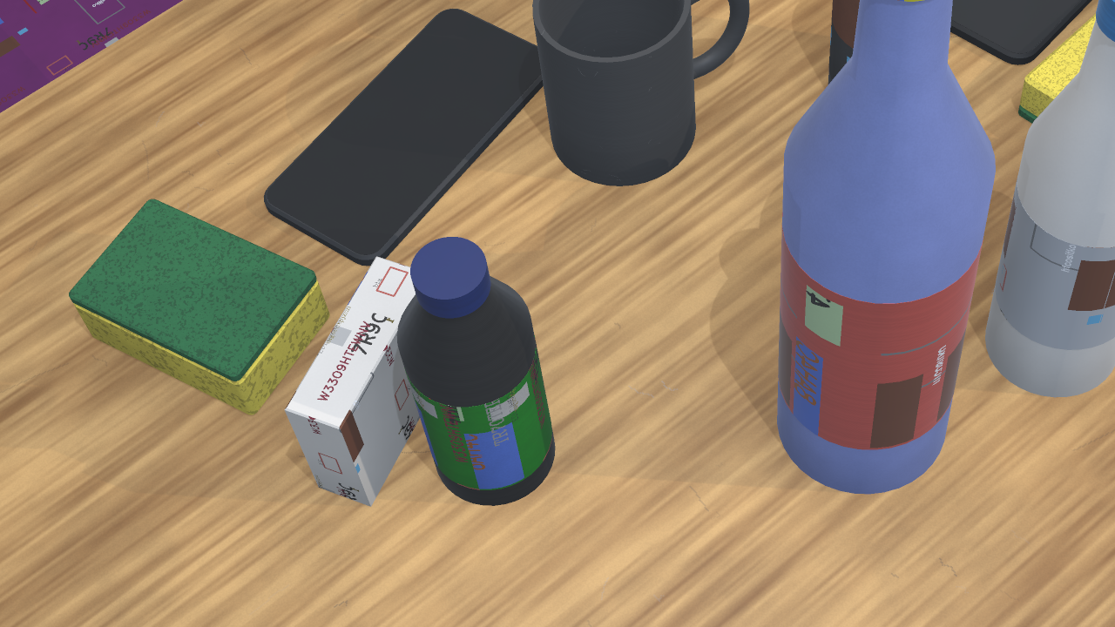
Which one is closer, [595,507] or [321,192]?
[595,507]

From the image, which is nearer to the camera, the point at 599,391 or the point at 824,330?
the point at 824,330

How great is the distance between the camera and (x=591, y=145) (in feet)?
2.753

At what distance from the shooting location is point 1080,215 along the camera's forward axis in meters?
0.662

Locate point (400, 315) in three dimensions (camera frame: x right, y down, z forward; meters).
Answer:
(-0.069, 0.001, 0.742)

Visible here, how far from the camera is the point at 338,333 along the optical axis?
2.428ft

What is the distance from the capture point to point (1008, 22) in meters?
0.887

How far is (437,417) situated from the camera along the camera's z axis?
709 mm

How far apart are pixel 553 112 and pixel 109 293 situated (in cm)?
23.2

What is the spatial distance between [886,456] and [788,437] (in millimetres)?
48

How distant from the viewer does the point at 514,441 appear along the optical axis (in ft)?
2.384

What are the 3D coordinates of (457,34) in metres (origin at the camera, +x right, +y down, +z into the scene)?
(-0.054, -0.151, 0.919)

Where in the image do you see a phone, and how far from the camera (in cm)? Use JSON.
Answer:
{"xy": [407, 137], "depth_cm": 88.2}

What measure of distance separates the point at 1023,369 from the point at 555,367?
0.702 feet

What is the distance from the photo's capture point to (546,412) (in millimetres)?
746

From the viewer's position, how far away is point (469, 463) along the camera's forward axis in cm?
73.5

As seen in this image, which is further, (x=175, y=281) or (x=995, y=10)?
(x=995, y=10)

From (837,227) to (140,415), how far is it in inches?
14.64

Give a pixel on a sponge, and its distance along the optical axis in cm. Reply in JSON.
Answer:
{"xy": [201, 305], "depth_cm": 79.8}
